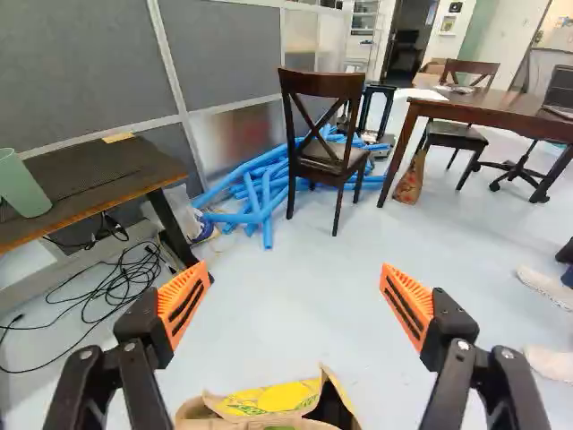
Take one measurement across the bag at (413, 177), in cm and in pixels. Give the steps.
Physical span ≈ 48.2 cm
Endpoints: (403, 202), (426, 149)
Span in pixels = √((426 − 403)² + (202 − 149)²) = 58 px
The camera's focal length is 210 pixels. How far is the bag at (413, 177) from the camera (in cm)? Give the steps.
Depth = focal length × physical span ÷ span in pixels = 210 × 48.2 ÷ 58 = 174.5 cm
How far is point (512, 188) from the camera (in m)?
1.956
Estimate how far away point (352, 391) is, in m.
0.806
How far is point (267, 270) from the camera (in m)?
1.227
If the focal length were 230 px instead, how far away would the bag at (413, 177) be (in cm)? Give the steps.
Depth = focal length × physical span ÷ span in pixels = 230 × 48.2 ÷ 58 = 191.1 cm
